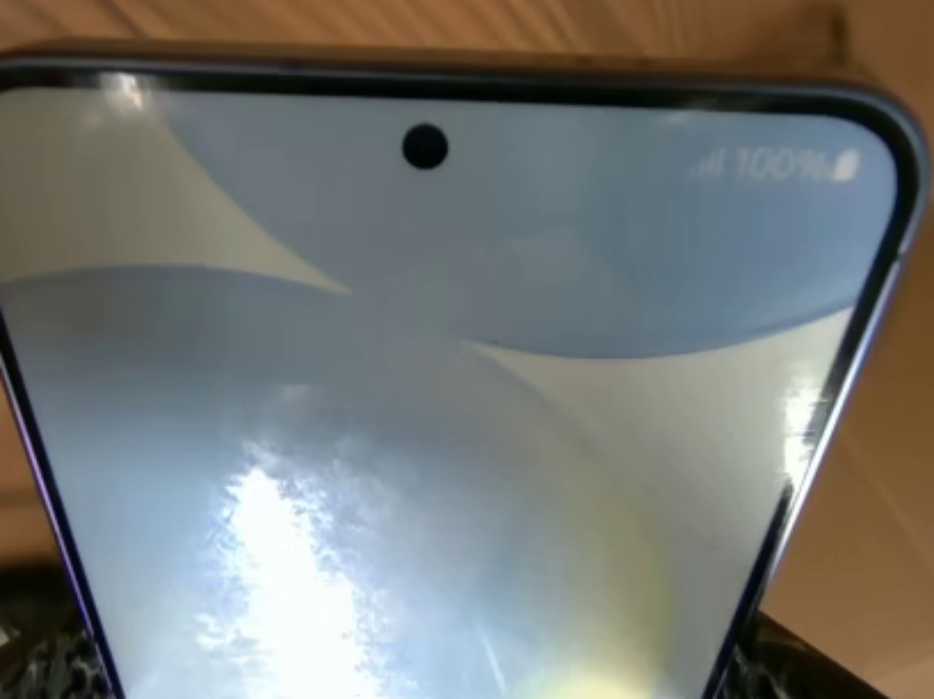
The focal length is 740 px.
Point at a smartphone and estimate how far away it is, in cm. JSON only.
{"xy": [425, 469], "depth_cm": 7.1}
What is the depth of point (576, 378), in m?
0.066
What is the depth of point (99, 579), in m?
0.080
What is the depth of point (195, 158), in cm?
5.7
